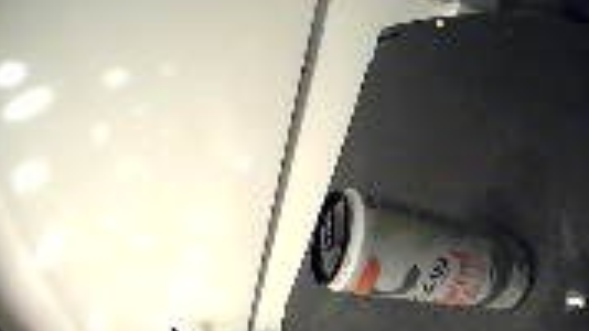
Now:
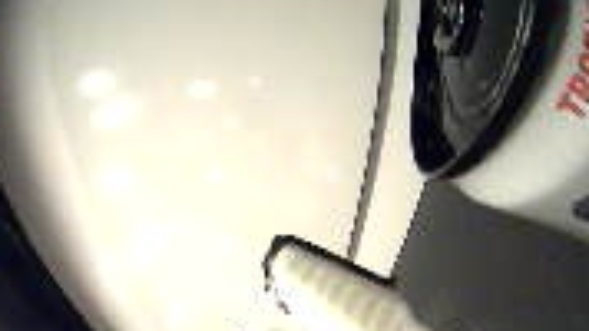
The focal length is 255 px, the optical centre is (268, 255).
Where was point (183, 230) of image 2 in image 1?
[109, 232]
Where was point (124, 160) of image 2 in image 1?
[48, 165]
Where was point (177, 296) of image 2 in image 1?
[103, 297]
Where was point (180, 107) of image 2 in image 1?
[110, 116]
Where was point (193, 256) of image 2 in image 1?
[120, 257]
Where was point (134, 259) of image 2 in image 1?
[56, 264]
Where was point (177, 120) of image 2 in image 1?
[106, 128]
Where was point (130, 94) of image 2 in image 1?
[59, 99]
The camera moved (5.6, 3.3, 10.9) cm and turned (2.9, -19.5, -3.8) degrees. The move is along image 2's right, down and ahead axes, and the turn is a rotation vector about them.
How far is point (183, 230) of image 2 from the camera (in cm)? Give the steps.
Same point in image 1: (109, 232)
Lens distortion: too large to triangulate
Estimated depth ≈ 108.7 cm
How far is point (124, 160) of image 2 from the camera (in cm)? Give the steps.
Same point in image 1: (48, 165)
Lens distortion: too large to triangulate
Estimated depth ≈ 95.5 cm
